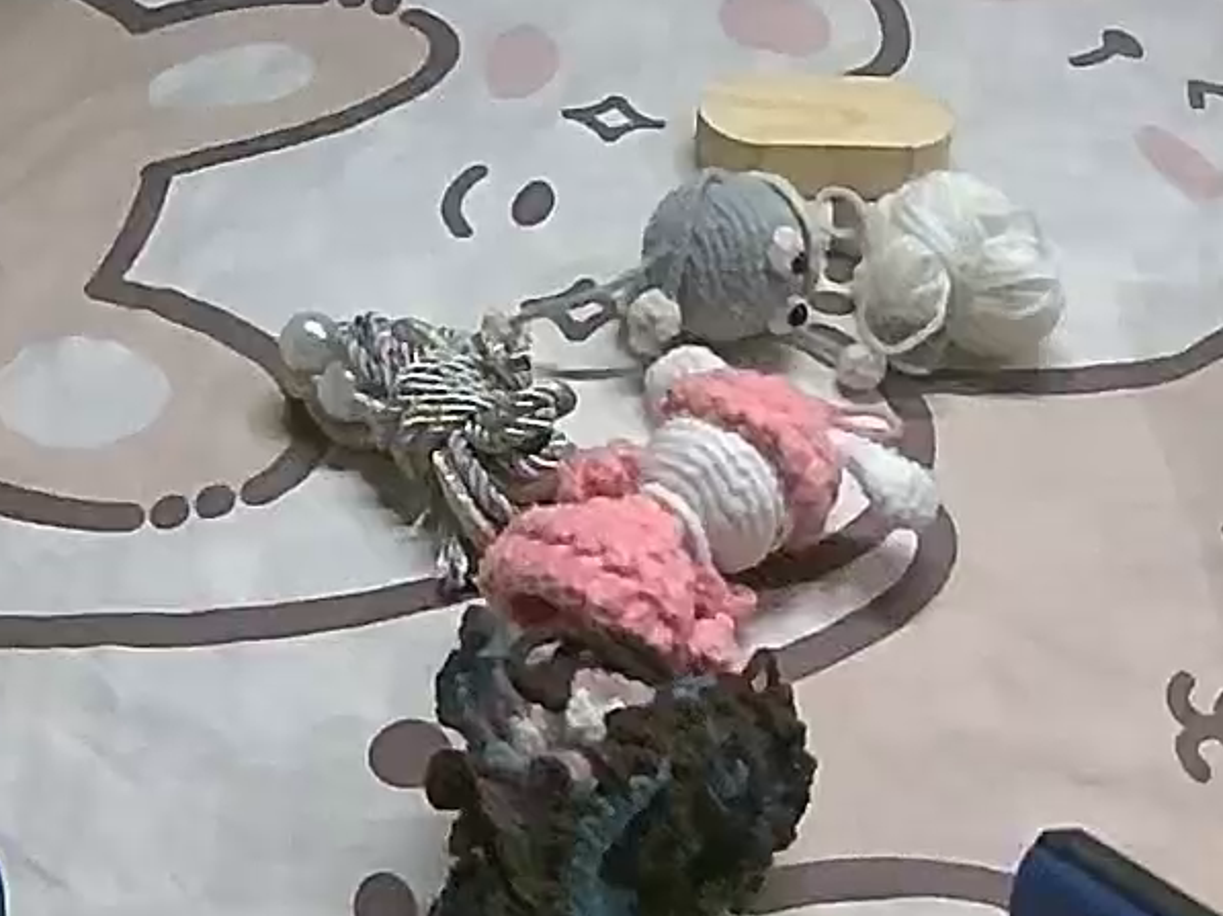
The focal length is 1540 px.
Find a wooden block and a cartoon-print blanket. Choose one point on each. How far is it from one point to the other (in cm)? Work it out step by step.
Wooden block: pixel (824, 126), depth ≈ 50.9 cm
Cartoon-print blanket: pixel (144, 675), depth ≈ 44.3 cm
Difference across the image ≈ 28.0 cm
Depth difference = 50.9 - 44.3 = 6.6 cm
Distance = √(difference across the image² + depth difference²) = √(28.0² + 6.6²) = 28.8 cm
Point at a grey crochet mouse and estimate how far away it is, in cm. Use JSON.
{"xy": [728, 255], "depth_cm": 46.3}
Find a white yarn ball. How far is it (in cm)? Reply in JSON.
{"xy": [967, 265], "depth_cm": 45.7}
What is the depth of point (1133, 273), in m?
0.503
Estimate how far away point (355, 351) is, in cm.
46.5
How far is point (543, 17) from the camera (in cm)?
62.4
